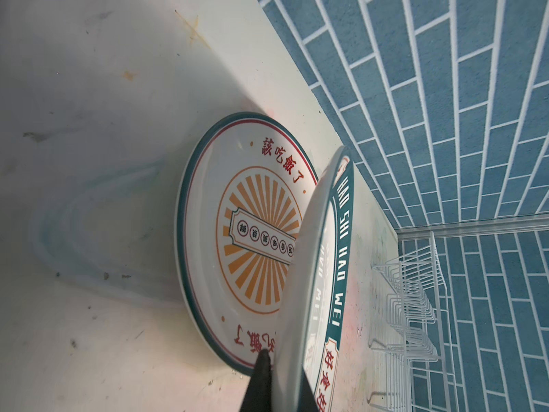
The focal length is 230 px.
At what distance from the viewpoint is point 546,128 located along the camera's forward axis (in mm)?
390

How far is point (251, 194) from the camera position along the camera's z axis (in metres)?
0.209

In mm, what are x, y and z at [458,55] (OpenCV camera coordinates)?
(240, -181, 315)

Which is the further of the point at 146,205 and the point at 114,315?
the point at 146,205

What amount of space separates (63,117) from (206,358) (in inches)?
5.87

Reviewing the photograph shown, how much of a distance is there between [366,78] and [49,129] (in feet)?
1.232

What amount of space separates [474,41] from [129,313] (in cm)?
44.2

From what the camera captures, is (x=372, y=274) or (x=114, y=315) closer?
(x=114, y=315)

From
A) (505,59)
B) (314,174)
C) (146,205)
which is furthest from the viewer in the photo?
(505,59)

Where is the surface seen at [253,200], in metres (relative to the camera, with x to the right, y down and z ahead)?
(-0.020, -0.003, 0.210)

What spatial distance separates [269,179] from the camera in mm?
231

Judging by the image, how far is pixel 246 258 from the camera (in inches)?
7.54

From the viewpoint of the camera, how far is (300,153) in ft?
0.834

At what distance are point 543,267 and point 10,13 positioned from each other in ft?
3.203

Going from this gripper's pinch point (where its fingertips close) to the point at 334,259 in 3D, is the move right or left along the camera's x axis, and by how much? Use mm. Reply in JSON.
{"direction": "right", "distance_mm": 45}

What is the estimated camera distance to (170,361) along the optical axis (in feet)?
0.426

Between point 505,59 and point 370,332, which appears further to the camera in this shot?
point 370,332

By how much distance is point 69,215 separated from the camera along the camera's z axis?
0.353ft

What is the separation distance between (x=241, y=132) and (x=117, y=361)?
0.516 ft

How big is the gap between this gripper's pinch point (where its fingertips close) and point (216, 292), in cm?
8.0

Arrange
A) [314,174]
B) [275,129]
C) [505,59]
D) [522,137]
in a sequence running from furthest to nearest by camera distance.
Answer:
1. [522,137]
2. [505,59]
3. [314,174]
4. [275,129]

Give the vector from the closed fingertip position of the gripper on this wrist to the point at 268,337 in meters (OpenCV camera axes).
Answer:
(-0.005, 0.046, 0.098)

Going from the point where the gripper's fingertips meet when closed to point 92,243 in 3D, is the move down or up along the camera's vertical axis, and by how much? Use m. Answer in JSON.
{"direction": "up", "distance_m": 0.041}

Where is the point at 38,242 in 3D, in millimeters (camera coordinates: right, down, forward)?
(-100, 15, 98)

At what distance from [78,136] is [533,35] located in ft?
1.512

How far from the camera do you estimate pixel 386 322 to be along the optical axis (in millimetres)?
514

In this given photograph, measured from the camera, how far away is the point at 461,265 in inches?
26.92
